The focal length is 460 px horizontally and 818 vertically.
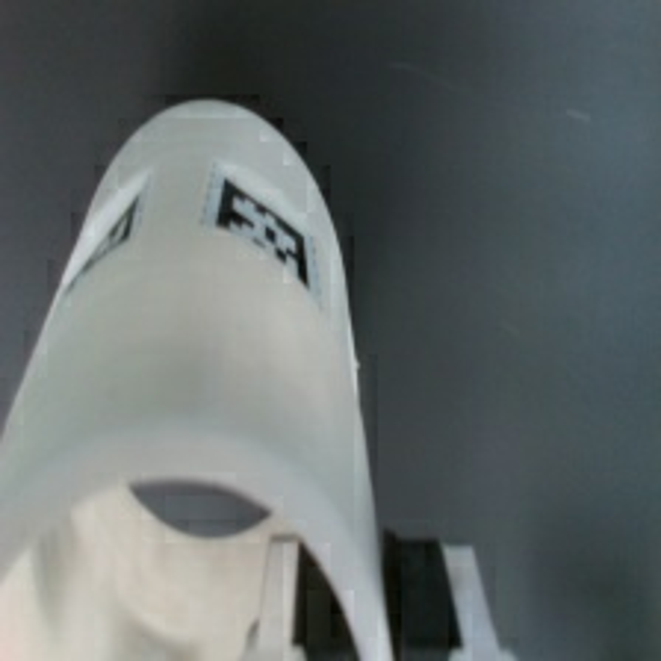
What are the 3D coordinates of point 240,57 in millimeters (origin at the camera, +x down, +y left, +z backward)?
(-55, 35, -170)

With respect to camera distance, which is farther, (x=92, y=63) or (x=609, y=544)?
(x=609, y=544)

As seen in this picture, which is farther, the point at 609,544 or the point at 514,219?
the point at 609,544

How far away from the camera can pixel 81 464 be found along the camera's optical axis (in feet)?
0.222

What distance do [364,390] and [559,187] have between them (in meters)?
0.090

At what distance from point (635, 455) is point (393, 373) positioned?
4.43 inches

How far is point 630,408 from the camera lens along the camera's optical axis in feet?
0.671

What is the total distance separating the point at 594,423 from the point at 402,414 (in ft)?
0.279

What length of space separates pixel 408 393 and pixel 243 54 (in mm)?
100

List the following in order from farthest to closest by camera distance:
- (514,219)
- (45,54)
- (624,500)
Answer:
1. (624,500)
2. (514,219)
3. (45,54)

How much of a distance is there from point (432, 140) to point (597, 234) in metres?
0.073

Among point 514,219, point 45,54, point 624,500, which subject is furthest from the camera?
point 624,500

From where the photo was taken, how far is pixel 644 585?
220 millimetres

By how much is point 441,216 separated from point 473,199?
1.3cm

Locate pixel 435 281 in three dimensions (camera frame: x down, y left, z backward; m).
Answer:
(-0.010, -0.041, -0.189)

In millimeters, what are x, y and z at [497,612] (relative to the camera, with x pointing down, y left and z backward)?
(74, -75, -216)

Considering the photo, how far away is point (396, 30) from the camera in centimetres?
17.3

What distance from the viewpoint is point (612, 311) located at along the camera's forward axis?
197 millimetres

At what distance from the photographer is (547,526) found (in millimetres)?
211

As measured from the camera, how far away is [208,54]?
169 millimetres

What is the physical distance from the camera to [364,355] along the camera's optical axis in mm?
192

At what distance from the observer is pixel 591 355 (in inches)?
7.84

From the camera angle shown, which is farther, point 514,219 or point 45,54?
point 514,219
